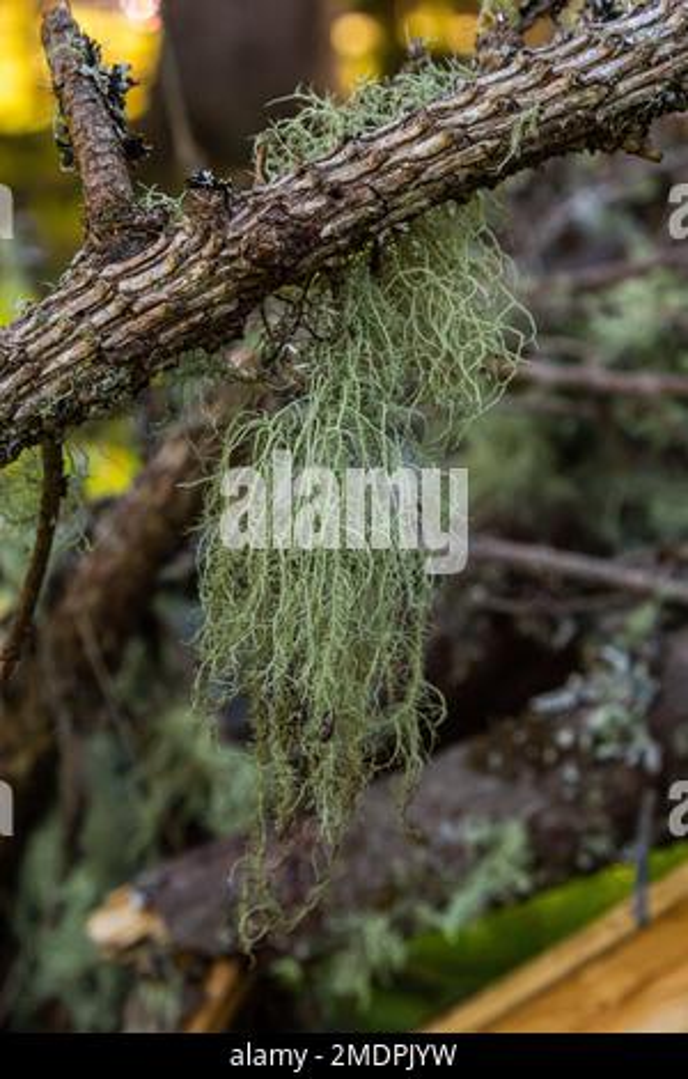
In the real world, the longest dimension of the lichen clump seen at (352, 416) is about 210 mm.
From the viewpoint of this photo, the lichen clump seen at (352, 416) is 490 mm away.
